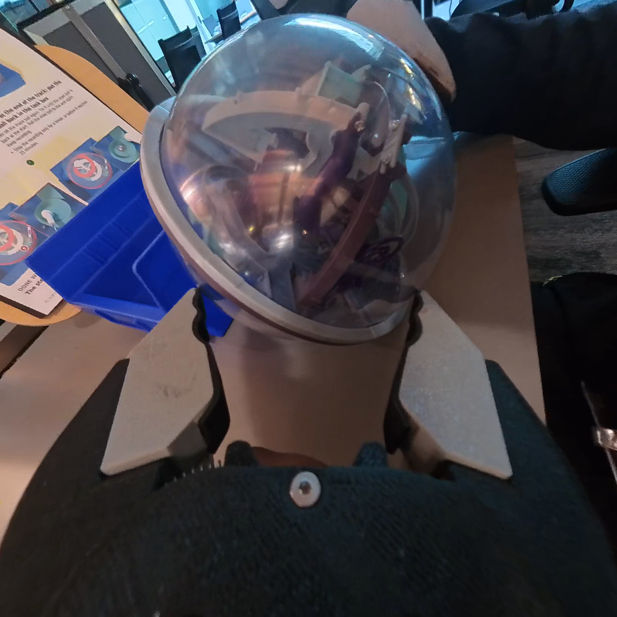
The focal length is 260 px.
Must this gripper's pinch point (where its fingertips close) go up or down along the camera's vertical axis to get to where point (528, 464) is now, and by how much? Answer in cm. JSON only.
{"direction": "down", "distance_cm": 4.9}

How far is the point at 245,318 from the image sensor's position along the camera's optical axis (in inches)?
4.29

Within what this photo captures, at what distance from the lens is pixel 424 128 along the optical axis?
0.326 feet

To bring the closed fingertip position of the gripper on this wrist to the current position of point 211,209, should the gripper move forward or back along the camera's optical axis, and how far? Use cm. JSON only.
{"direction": "back", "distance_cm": 6.3}

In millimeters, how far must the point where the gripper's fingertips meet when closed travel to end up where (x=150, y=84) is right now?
969

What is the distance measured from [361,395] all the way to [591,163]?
0.363 metres

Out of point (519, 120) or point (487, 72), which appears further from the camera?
point (519, 120)

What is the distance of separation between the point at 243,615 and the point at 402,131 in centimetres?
12.9

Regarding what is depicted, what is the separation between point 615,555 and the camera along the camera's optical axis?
189 mm

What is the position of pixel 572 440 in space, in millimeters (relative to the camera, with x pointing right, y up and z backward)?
(237, -118, -232)

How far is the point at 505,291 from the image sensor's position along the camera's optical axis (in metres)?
0.170

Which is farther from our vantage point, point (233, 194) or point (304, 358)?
point (304, 358)

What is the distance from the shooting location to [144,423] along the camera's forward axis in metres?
0.065

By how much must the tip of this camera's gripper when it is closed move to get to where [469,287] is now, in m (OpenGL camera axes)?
(0.112, 0.000, -0.029)

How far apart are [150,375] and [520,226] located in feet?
0.821

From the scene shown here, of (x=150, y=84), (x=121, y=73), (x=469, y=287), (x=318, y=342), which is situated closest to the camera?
(x=318, y=342)

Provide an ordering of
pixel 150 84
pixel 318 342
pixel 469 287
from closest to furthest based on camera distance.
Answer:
pixel 318 342, pixel 469 287, pixel 150 84

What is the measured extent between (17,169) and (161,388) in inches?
16.38

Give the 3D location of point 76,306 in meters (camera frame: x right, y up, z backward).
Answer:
(-0.262, 0.002, -0.292)

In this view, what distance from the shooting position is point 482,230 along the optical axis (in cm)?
20.4

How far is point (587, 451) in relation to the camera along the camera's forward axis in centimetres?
22.3

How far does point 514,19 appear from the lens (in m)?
0.211

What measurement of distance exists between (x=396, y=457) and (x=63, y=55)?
0.607m

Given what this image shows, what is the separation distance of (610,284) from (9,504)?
24.87 inches

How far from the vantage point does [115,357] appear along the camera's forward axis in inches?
11.30

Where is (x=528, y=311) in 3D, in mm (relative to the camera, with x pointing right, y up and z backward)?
(134, -2, -158)
